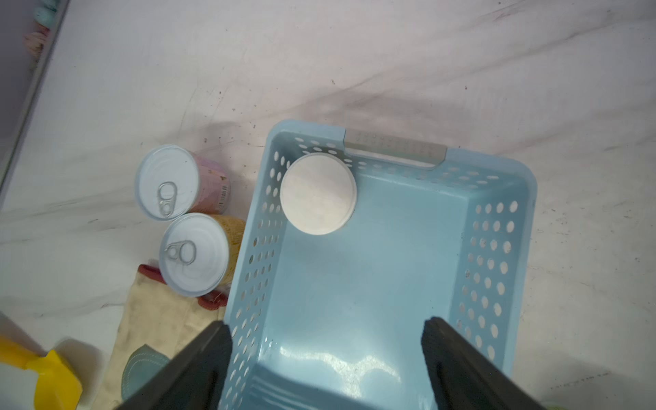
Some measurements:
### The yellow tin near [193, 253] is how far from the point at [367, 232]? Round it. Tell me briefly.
Just about 18cm.

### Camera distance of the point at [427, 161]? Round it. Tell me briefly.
Roughly 19cm from the viewpoint.

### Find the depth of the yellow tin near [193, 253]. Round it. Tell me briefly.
It's roughly 23cm from the lens.

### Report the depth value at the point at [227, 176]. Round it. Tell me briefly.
Looks like 28cm.

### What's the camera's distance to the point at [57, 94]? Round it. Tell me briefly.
Somewhere near 34cm.

